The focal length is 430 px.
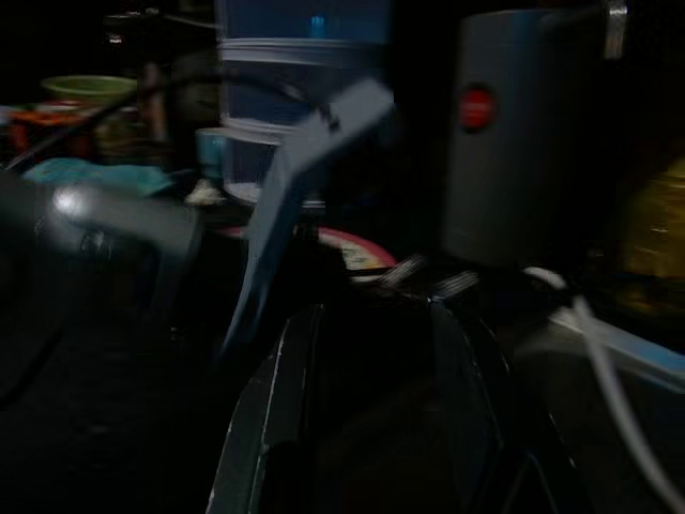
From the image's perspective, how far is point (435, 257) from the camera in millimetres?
470

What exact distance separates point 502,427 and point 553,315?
397 mm

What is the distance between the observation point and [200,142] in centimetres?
72.7

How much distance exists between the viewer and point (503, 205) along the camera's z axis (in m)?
0.420

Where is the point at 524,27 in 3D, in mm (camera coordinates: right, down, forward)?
(154, -187, 366)

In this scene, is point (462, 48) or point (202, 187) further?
point (202, 187)

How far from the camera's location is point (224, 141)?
60.2 centimetres

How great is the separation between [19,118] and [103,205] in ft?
2.501

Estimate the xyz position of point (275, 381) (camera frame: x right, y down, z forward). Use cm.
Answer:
(-1.2, 2.4, 7.7)

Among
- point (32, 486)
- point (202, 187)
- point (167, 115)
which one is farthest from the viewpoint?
point (167, 115)

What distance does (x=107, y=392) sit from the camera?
247mm

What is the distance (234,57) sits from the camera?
1.819 feet

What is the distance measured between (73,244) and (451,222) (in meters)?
0.368

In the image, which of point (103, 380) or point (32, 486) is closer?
point (32, 486)

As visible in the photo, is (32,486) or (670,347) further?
(670,347)

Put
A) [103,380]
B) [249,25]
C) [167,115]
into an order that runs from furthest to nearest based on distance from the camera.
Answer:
[167,115], [249,25], [103,380]

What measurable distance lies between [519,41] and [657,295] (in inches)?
10.19

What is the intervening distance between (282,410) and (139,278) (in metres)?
0.151

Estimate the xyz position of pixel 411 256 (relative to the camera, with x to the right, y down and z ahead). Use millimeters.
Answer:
(73, 11, 469)

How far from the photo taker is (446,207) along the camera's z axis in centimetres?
47.7

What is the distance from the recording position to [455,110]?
0.437 metres

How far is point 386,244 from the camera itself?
19.53 inches

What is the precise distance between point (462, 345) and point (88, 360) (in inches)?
10.61
